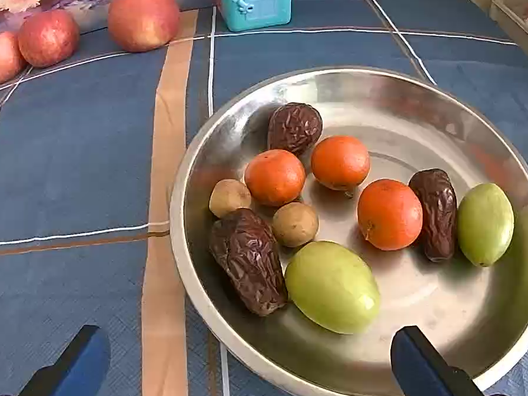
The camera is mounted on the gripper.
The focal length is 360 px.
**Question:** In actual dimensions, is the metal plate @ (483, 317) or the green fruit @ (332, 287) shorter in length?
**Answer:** green fruit

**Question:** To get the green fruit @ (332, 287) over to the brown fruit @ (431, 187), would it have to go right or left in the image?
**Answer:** right

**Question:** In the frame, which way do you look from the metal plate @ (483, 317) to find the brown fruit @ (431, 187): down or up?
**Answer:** up

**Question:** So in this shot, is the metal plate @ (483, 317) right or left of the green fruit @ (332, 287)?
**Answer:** right

